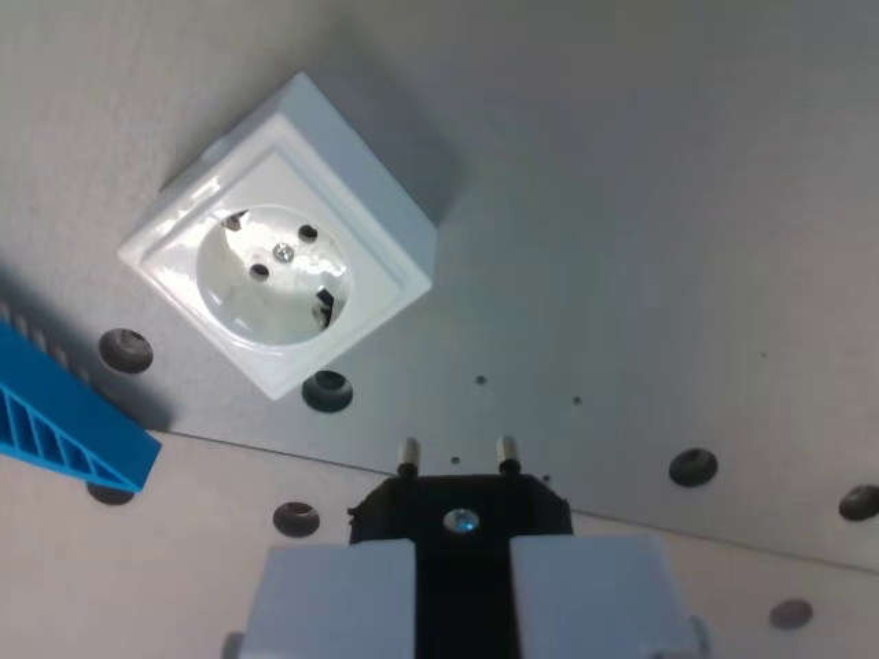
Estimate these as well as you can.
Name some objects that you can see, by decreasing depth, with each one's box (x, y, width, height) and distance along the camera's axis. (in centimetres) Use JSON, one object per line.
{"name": "blue plastic part", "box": [0, 321, 161, 171], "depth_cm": 26.4}
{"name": "white power socket", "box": [118, 74, 319, 326], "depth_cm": 23.6}

